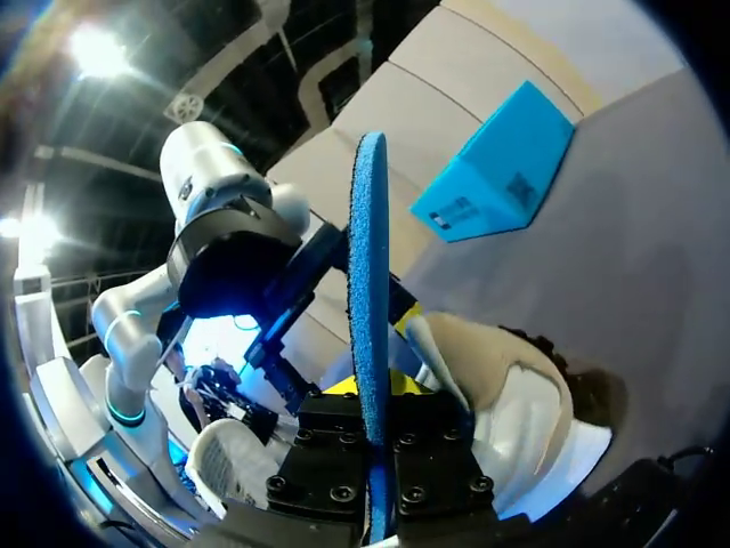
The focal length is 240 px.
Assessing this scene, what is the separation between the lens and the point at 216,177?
0.492ft

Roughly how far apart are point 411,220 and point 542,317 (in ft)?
5.358

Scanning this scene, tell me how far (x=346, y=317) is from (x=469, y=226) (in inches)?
62.39

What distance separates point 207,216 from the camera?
10.1 cm

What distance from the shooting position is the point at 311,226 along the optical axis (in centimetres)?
157.5

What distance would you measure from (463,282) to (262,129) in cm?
492.8

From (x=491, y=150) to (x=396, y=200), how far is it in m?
1.515

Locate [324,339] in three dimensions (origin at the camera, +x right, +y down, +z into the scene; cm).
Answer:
(-49.4, 51.4, 201.9)

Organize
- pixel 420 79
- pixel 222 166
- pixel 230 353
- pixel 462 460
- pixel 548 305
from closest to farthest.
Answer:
pixel 462 460
pixel 222 166
pixel 548 305
pixel 420 79
pixel 230 353

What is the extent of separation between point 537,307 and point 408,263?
148.9 cm

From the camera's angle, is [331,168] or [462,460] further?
[331,168]

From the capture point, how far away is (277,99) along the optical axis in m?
3.210

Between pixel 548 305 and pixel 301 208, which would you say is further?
pixel 301 208

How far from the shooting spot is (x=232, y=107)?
2.638m

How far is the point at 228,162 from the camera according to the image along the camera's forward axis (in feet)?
0.540

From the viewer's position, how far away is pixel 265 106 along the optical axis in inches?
123.88

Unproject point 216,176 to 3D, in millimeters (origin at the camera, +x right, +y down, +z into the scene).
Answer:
(-136, -86, 151)

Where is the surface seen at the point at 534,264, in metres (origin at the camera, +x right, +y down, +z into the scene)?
(0.176, -0.019, 0.236)

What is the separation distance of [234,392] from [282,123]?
15.584ft

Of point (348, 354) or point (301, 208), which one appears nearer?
point (301, 208)

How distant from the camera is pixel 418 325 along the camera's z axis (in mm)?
94

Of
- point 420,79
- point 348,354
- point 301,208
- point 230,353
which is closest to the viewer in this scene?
point 301,208

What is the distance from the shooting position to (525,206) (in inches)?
11.54
